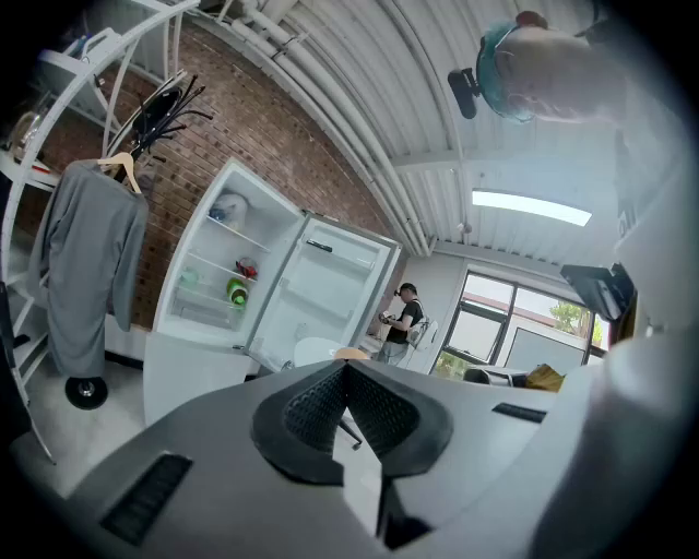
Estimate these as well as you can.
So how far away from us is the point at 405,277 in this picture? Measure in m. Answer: The depth is 3.187 m.
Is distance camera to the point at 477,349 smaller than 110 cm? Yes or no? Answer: No
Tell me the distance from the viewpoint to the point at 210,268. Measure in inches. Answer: 34.3 in.
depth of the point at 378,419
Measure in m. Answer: It's 0.073 m away.
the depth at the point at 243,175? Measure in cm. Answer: I'd estimate 56.9 cm.
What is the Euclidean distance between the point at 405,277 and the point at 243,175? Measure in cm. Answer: That's roughly 309.6 cm.
